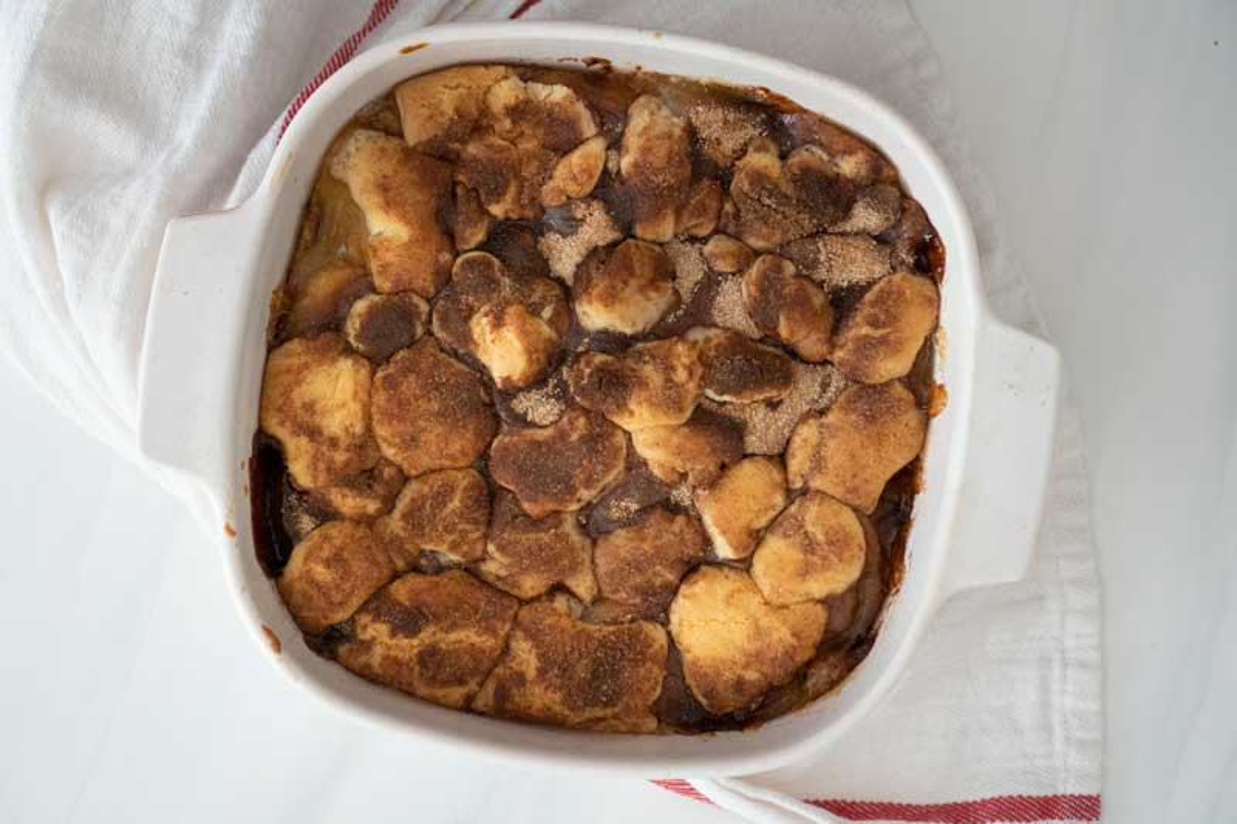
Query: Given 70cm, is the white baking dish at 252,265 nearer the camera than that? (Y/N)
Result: Y
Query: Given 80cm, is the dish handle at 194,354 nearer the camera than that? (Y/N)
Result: Y
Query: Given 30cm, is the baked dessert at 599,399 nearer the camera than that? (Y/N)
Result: N
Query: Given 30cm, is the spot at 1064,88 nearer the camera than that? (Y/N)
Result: N
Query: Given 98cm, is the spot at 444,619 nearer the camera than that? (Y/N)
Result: Y
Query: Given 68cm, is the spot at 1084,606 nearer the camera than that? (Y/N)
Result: Y
